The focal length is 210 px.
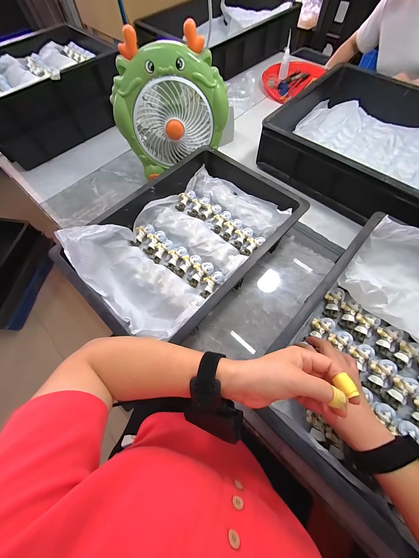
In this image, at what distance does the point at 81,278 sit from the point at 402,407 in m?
0.58

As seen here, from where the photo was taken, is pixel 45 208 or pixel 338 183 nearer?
pixel 338 183

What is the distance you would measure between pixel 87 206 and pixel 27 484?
58.0 cm

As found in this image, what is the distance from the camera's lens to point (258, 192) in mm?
487

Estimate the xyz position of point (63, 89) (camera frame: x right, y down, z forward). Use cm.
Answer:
(-37.9, -49.5, 52.7)

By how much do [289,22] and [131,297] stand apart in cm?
122.3

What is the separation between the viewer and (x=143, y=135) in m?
0.48

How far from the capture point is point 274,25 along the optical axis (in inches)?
30.18

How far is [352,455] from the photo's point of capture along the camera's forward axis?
0.30 meters

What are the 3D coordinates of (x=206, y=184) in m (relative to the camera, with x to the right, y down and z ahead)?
(-0.008, -0.240, 0.517)

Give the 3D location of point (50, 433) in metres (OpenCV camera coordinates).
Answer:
(-0.145, 0.140, 0.189)

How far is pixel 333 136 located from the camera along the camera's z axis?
1.973 ft

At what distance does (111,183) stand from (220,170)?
32.1 cm

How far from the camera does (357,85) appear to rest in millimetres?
601

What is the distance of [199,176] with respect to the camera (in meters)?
0.53

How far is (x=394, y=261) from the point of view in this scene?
16.36 inches

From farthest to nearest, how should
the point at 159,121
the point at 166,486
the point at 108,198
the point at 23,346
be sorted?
the point at 23,346, the point at 108,198, the point at 159,121, the point at 166,486

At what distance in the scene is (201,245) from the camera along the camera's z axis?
466 millimetres

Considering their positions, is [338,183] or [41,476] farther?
[338,183]

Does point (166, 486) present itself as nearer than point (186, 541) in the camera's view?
No

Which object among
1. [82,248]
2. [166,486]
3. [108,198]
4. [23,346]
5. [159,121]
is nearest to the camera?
[166,486]

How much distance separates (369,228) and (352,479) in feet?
1.32

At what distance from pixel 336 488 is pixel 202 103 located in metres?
0.68
